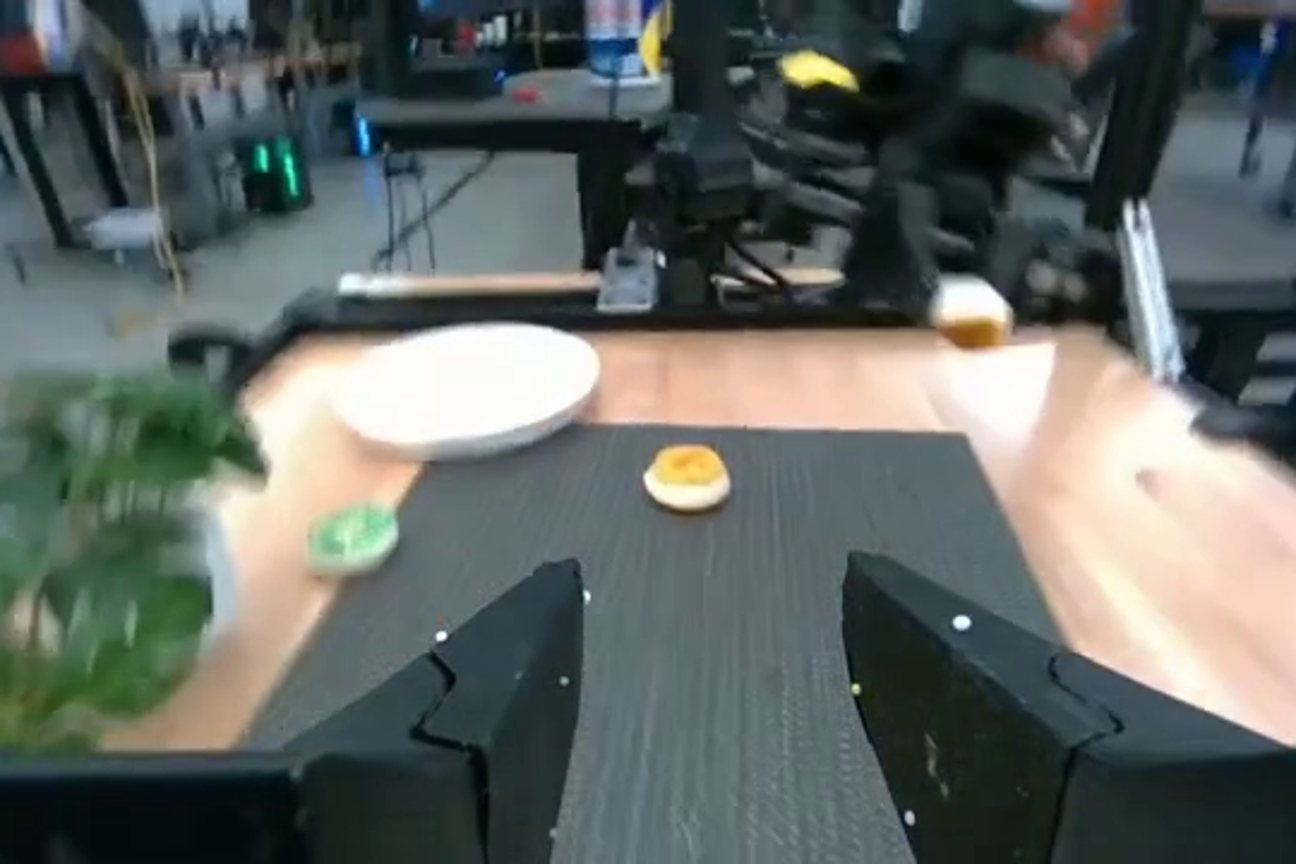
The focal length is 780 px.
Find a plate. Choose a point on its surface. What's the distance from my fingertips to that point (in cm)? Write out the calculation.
Where the fingertips would meet: pixel (707, 576), depth: about 11.0 cm
Plate: pixel (466, 392), depth: about 59.1 cm
Ahead = object depth - fingertip depth = 59.1 - 11.0 = 48.1 cm
Right of the fingertips: about -13.8 cm
Down from the fingertips: about -5.6 cm
Total distance = sqrt(ahead^2 + right^2 + down^2) = sqrt(48.1^2 + (-13.8)^2 + (-5.6)^2) = 50.4 cm
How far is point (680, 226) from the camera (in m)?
0.683
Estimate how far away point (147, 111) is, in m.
4.063
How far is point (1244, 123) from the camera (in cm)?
438.7
